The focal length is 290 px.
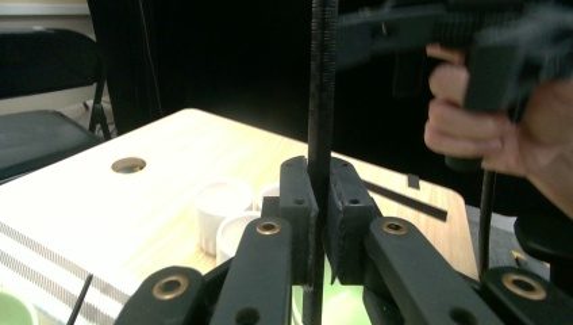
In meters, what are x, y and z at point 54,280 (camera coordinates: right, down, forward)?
(-0.225, 0.115, 0.281)

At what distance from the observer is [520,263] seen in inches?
53.70

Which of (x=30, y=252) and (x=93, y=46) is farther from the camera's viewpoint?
(x=93, y=46)

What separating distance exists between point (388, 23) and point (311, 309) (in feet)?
0.463

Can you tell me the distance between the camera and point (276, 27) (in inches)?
46.22

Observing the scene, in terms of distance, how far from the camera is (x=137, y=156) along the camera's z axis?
48.3 centimetres

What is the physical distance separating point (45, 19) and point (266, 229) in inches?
66.36

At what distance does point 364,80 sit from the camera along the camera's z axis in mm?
1059

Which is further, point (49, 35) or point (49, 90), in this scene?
point (49, 90)

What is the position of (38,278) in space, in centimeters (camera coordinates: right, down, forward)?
(-24.1, 11.2, 28.1)

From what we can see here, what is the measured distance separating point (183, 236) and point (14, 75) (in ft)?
2.331

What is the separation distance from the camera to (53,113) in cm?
104.2

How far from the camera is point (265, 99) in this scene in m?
1.323

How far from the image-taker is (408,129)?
107.3 centimetres

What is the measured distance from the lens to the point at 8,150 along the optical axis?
2.674 ft

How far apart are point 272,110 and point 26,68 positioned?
842 mm

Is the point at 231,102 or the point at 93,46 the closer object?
the point at 93,46

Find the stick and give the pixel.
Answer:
[322, 100]
